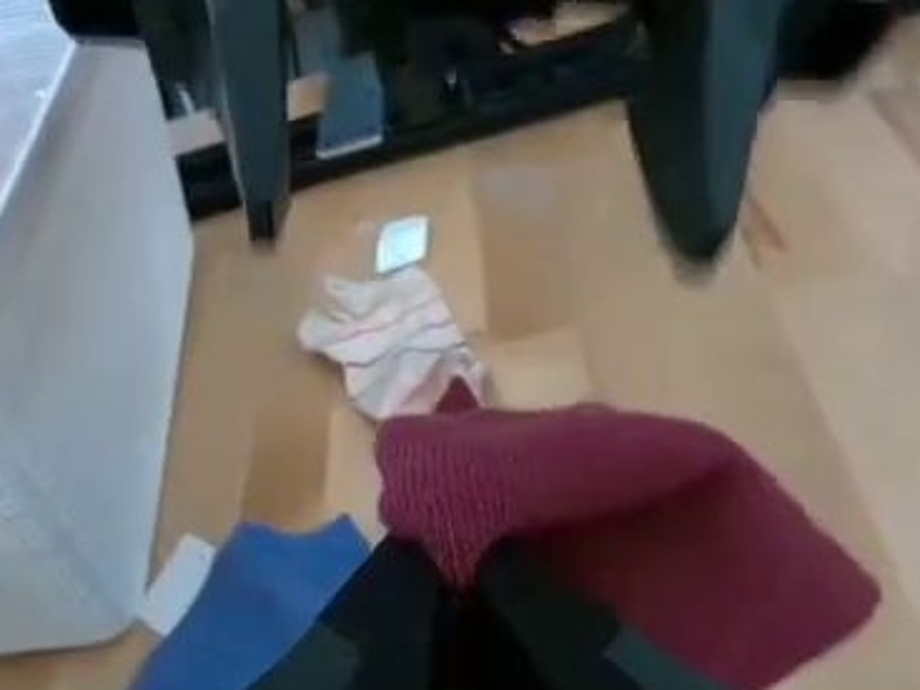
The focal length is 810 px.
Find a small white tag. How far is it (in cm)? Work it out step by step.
Location: (181, 578)
Endpoints: (151, 629), (204, 541)
Size in the image = √((204 − 151)² + (629 − 541)²) = 103 px
Actual size ≈ 5.0 cm
Distance = focal length × actual size / size in the image = 810 × 5.0 / 103 = 39.3 cm
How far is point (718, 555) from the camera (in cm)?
12.1
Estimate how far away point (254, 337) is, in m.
0.516
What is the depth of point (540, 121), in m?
0.564
